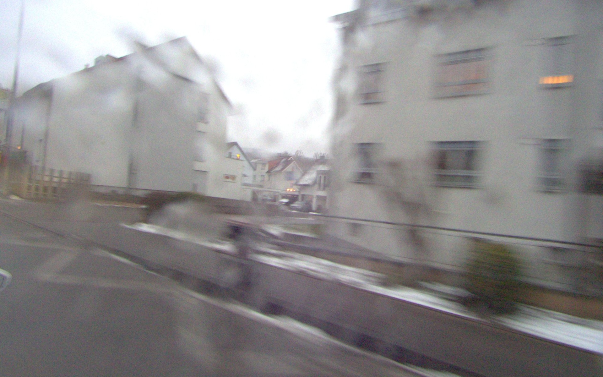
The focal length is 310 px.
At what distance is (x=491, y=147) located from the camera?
9198mm

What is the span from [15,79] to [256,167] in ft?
209

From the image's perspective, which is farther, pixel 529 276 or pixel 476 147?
pixel 476 147

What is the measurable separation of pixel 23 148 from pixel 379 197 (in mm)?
22906

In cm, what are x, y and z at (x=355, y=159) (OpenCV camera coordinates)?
(194, -130, 1132)

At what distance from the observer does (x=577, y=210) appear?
798cm

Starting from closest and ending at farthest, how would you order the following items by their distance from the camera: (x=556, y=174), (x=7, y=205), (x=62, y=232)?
(x=62, y=232) → (x=556, y=174) → (x=7, y=205)

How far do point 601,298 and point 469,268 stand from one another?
172cm

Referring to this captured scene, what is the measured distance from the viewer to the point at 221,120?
24031 millimetres

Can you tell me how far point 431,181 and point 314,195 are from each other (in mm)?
40801

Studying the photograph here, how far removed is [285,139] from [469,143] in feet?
28.3

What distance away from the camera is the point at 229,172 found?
2493 cm

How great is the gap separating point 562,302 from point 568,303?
91mm

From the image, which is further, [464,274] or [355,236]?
[355,236]

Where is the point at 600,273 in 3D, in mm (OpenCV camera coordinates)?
(4236, 1045, 4406)

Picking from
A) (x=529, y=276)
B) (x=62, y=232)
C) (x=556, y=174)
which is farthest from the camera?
(x=556, y=174)

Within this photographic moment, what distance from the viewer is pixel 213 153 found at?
77.6 feet

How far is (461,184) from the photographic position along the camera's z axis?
31.6 feet

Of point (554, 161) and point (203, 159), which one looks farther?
point (203, 159)

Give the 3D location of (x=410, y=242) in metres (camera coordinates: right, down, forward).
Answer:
(1.86, 0.76, 5.36)

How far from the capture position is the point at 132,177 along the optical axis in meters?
19.1

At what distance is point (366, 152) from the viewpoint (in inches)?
438

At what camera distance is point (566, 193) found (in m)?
8.29
